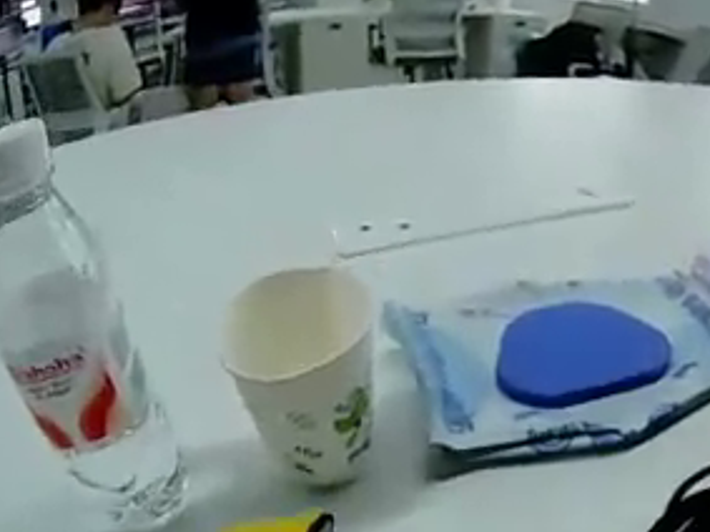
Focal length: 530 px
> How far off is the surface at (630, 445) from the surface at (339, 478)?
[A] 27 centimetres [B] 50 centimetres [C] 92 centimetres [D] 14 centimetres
D
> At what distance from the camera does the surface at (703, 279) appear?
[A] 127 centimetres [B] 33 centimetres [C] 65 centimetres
B
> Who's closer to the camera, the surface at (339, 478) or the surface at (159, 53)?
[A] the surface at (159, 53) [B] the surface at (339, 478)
B
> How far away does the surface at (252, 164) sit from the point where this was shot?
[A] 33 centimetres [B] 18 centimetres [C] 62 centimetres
C
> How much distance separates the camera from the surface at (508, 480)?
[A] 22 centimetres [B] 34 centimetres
A
